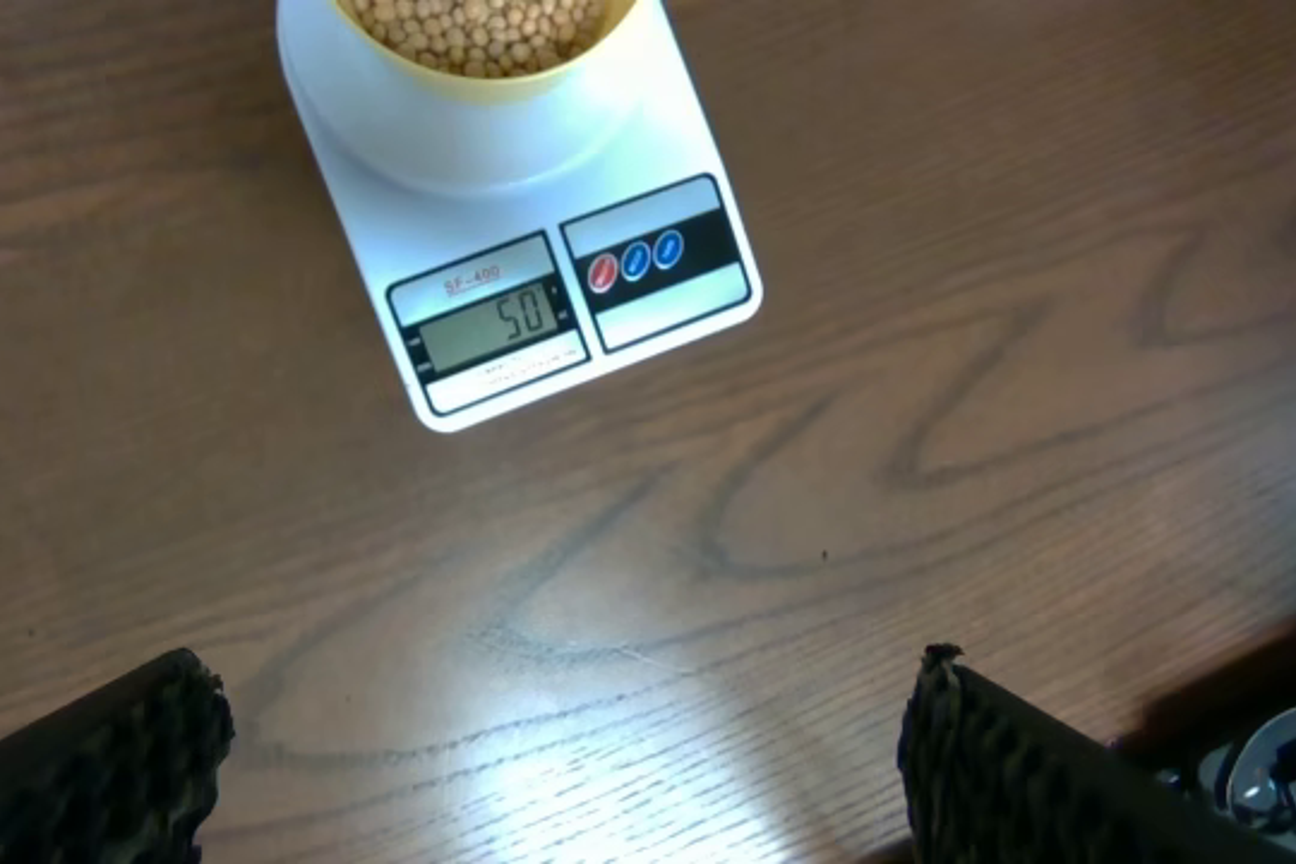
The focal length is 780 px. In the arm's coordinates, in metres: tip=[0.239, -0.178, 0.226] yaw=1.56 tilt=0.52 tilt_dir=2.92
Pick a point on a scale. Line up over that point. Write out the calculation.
Scale: at (519, 298)
Where the gripper would land: (503, 542)
Offset right in the picture ≈ 0.005 m
Offset up in the picture ≈ 0.098 m
Picture right, in the arm's axes = (cos(yaw), sin(yaw)) = (cos(1.56), sin(1.56)) = (0.011, 1.000)
Picture up, in the arm's axes = (-sin(yaw), cos(yaw)) = (-1.000, 0.011)
Move = offset right × picture right + offset up × picture up = 0.005 × (0.011, 1.000) + 0.098 × (-1.000, 0.011) = (-0.098, 0.006) m
Goal = tip + move = (0.239, -0.178) + (-0.098, 0.006) = (0.141, -0.172) m
Distance to move = √((-0.098)² + 0.006²) = 0.098 m
Lined up before moving (within 0.02 m)? 0.098 ≥ 0.02, so no
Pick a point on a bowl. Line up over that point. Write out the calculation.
Bowl: at (483, 42)
Where the gripper would land: (503, 542)
Offset right in the picture ≈ -0.011 m
Offset up in the picture ≈ 0.181 m
Picture right, in the arm's axes = (cos(yaw), sin(yaw)) = (cos(1.56), sin(1.56)) = (0.011, 1.000)
Picture up, in the arm's axes = (-sin(yaw), cos(yaw)) = (-1.000, 0.011)
Move = offset right × picture right + offset up × picture up = -0.011 × (0.011, 1.000) + 0.181 × (-1.000, 0.011) = (-0.181, -0.009) m
Goal = tip + move = (0.239, -0.178) + (-0.181, -0.009) = (0.058, -0.187) m
Distance to move = √((-0.181)² + (-0.009)²) = 0.181 m
Lined up before moving (within 0.02 m)? 0.181 ≥ 0.02, so no
